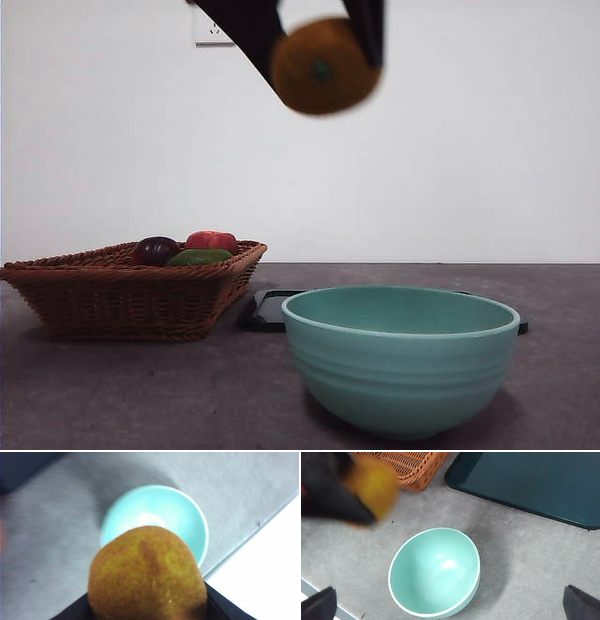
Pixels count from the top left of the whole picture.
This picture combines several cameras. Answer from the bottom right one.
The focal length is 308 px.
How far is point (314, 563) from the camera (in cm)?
52.2
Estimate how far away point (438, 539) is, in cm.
42.4
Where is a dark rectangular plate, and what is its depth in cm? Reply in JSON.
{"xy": [544, 471], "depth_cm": 47.9}
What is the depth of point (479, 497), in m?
0.495
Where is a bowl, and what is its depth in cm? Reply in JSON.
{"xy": [435, 572], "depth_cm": 43.9}
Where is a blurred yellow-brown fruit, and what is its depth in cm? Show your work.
Pixel: (370, 488)
Opposite edges: (356, 462), (394, 504)
Size in pixels = sqrt((394 - 356)**2 + (504 - 462)**2) = 57 px
Real size ~ 5.2 cm
Distance from the camera = focal length * real size / size in pixels = 308 * 5.2 / 57 = 28.1 cm
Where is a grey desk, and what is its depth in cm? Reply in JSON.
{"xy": [534, 584], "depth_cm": 39.1}
